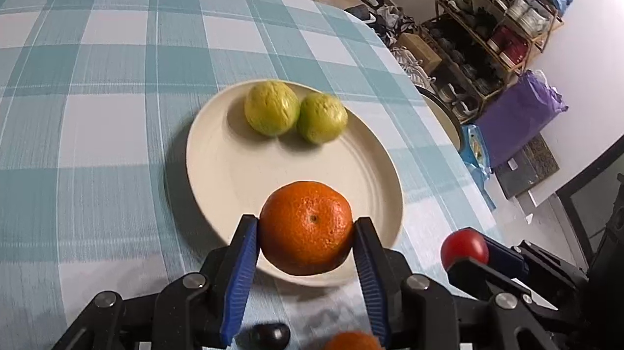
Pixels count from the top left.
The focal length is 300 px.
To grasp the orange fruit near (304, 220), the gripper must open about 1.5 inches.
The scene depth at the purple bag near (531, 102) is 45.3 inches.
The distance from the plate near (236, 167) to the orange fruit near (304, 220) is 5.5 inches.
When the plate near (236, 167) and the orange fruit near (304, 220) are compared by distance to the camera, the closer is the orange fruit.
